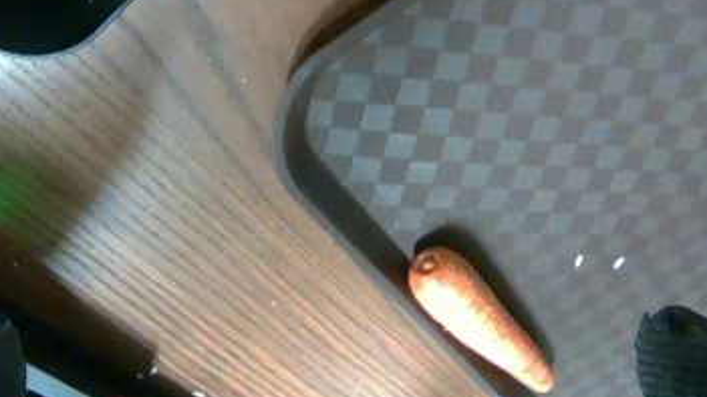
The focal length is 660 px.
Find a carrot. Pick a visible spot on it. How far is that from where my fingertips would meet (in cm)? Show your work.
Where the fingertips would meet: at (318, 346), depth ≈ 9.5 cm
Carrot: at (456, 297), depth ≈ 28.7 cm
Forward = object depth - fingertip depth = 28.7 - 9.5 = 19.2 cm
Right of the fingertips ≈ 5.9 cm
Down from the fingertips ≈ 4.6 cm
Total distance = sqrt(forward^2 + right^2 + down^2) = sqrt(19.2^2 + 5.9^2 + 4.6^2) = 20.6 cm
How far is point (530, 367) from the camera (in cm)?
33.3
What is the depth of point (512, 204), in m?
0.299
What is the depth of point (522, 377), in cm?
33.8
